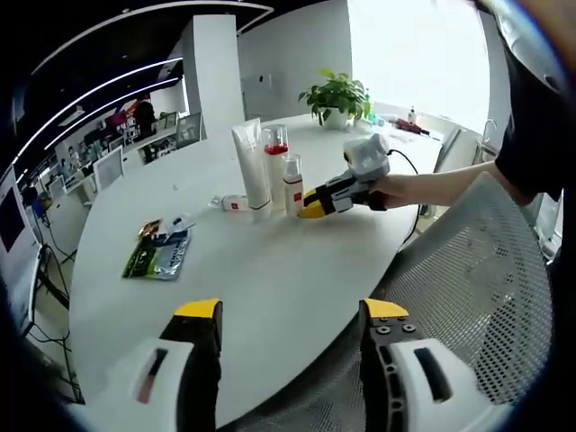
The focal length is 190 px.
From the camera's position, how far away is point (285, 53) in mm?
2216

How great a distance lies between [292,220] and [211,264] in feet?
0.547

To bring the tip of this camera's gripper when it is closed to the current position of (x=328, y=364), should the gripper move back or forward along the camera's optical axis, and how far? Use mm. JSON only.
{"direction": "forward", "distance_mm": 39}

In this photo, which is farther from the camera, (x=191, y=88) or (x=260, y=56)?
(x=260, y=56)

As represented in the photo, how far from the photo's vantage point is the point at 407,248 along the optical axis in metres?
0.277

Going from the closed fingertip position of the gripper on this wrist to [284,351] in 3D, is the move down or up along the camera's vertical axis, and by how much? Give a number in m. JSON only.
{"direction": "down", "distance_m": 0.104}

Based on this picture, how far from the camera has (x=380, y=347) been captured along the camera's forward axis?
2.28 inches

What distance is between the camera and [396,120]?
125.3 cm

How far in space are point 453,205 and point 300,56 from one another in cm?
308.5

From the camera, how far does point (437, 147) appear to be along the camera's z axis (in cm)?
80.0

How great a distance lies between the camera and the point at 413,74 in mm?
1367

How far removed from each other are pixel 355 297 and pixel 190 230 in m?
0.328

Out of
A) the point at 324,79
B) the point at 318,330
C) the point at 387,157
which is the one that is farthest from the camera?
the point at 324,79

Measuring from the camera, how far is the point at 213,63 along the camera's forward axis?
1996 mm

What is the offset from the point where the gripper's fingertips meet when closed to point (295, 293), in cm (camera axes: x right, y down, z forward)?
(0.8, 5.3, 11.4)

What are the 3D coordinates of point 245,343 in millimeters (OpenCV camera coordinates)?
(-55, 152, 185)

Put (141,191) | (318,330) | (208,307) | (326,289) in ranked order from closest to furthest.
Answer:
(208,307) → (318,330) → (326,289) → (141,191)

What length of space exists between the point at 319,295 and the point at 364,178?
0.203 m

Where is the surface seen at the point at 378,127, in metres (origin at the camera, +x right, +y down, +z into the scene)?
(0.580, -0.591, 1.072)

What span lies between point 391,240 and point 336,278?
0.128m

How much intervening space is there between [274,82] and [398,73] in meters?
2.021

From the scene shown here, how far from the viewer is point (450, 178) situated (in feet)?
0.810

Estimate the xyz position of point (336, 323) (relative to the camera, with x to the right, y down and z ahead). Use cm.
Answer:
(5.4, 13.1, 20.0)

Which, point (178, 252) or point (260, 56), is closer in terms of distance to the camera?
point (178, 252)

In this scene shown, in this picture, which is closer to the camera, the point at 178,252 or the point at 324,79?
the point at 178,252

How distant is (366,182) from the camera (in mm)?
313

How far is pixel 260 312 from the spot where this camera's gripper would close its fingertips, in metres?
0.125
